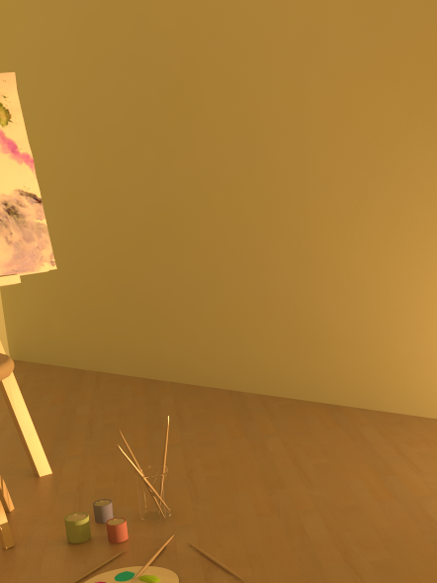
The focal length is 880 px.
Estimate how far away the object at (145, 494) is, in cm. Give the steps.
Edge pixels: (146, 465), (158, 520)
Real span ~ 17.9 cm
Span in the image = sqrt((158 - 146)**2 + (520 - 465)**2) = 56 px
Depth = focal length * real span / span in the image = 880 * 17.9 / 56 = 281.3 cm
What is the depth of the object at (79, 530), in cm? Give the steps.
Edge pixels: (78, 512), (78, 543)
Real span ~ 9.5 cm
Span in the image = 543 - 512 = 31 px
Depth = focal length * real span / span in the image = 880 * 9.5 / 31 = 269.7 cm
